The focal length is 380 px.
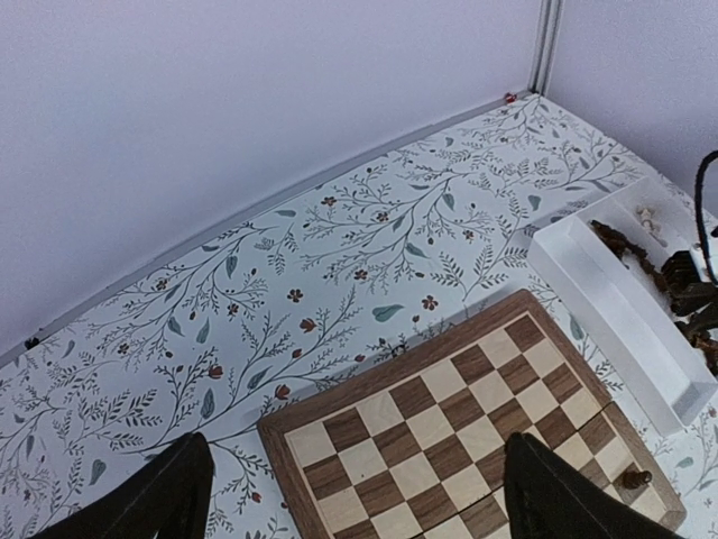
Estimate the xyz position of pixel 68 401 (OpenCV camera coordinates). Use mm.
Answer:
(-330, 158, 336)

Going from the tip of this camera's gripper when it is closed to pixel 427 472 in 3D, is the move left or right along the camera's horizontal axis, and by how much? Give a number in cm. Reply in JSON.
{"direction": "right", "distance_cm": 5.6}

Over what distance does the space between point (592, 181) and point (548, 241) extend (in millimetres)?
173

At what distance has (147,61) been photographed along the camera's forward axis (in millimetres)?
316

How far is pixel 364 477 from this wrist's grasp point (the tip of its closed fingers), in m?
0.207

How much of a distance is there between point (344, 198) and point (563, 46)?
548 millimetres

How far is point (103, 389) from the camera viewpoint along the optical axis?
347 mm

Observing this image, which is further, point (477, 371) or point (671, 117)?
point (671, 117)

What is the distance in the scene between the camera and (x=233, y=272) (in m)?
0.431

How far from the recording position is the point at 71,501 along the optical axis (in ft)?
0.873

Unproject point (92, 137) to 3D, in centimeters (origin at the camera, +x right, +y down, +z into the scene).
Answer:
(-28.3, -13.6, 32.9)

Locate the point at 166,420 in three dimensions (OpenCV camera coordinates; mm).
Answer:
(-186, 154, 325)

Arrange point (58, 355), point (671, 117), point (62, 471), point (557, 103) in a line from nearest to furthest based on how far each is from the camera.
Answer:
1. point (62, 471)
2. point (58, 355)
3. point (671, 117)
4. point (557, 103)

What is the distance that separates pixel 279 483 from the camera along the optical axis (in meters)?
0.267

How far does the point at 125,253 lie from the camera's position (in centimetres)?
44.5

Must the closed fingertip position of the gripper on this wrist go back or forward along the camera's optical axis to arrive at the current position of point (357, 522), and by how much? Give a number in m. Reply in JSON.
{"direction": "forward", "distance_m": 0.151}

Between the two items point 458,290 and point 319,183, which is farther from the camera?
point 319,183

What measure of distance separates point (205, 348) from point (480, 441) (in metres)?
0.281

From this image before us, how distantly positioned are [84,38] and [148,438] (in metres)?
0.396

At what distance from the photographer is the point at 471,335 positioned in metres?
0.334

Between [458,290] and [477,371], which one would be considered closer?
[477,371]

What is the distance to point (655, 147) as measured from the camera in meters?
0.523

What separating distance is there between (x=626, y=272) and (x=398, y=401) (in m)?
0.292

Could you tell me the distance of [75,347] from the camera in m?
0.380

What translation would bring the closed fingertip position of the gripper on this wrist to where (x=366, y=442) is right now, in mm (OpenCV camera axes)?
(8, 91, 190)

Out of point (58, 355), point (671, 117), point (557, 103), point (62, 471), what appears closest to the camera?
point (62, 471)

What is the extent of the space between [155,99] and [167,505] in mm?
402
